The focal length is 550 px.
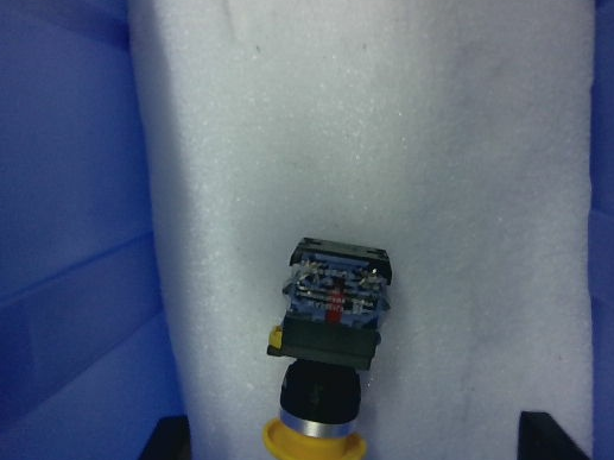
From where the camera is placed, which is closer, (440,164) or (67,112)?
(67,112)

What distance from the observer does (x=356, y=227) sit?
0.704ft

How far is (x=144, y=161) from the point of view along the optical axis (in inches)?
8.61

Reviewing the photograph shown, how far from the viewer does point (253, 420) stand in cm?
22.9

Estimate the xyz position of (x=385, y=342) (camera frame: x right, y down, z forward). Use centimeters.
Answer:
(3.1, 4.5, 22.0)

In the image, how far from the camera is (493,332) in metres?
0.21

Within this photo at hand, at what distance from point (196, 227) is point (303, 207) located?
44mm

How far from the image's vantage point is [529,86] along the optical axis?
7.96 inches

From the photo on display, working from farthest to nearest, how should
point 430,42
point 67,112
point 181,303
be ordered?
point 181,303
point 430,42
point 67,112

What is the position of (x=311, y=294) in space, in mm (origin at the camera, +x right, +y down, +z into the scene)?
(2, 22, 189)

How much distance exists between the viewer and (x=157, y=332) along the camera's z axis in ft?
0.73

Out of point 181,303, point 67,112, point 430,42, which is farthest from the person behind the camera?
point 181,303

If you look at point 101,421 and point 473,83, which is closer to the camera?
point 101,421

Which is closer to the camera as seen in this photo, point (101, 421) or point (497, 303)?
point (101, 421)

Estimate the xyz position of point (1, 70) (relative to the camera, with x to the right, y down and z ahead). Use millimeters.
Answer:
(-78, -41, 140)

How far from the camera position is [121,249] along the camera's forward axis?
7.73 inches

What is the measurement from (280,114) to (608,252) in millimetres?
128

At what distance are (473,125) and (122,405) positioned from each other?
0.532ft

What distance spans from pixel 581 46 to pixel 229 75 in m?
0.13

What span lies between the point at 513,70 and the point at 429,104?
32 millimetres

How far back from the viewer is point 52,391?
0.503ft

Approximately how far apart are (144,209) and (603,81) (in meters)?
0.17

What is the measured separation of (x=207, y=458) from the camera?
0.23 m
